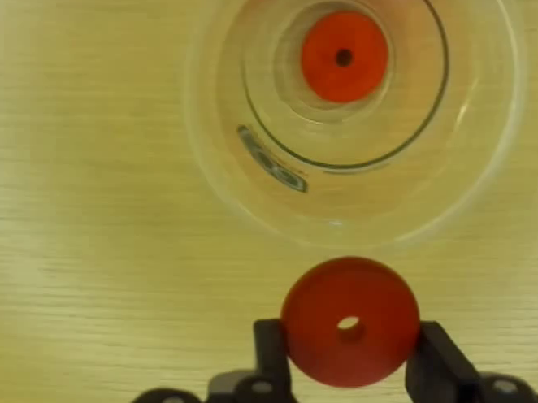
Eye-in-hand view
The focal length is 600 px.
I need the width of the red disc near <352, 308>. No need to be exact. Around 4cm
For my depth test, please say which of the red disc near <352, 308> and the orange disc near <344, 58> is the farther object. The orange disc
